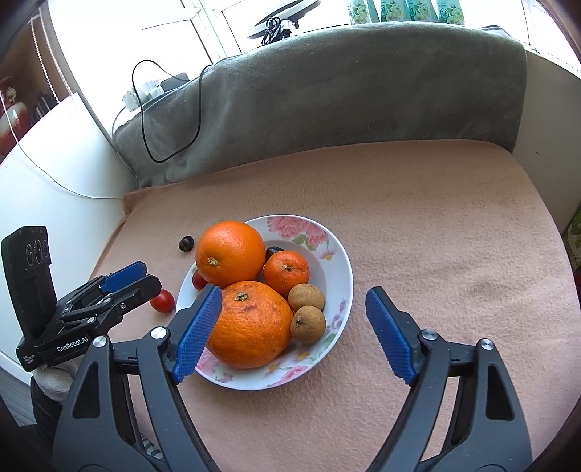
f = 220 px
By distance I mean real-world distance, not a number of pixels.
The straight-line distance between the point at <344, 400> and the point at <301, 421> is 3.8 centimetres.
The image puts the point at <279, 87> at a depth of 25.3 centimetres.
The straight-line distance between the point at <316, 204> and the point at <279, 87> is 16.4 centimetres.
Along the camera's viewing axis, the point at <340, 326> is 14.5 centimetres out.
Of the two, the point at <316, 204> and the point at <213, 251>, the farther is the point at <316, 204>.
